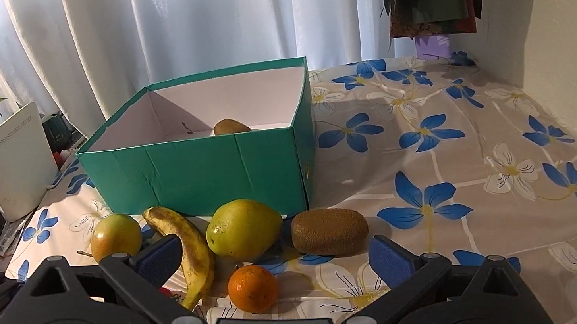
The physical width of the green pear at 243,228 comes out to 0.06 metres.
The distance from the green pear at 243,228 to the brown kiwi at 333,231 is 0.08 metres.
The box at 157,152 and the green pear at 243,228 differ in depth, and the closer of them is the green pear.
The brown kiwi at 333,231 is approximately 0.04 metres in width.
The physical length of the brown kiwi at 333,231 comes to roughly 0.07 metres.
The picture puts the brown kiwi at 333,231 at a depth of 0.25 metres.
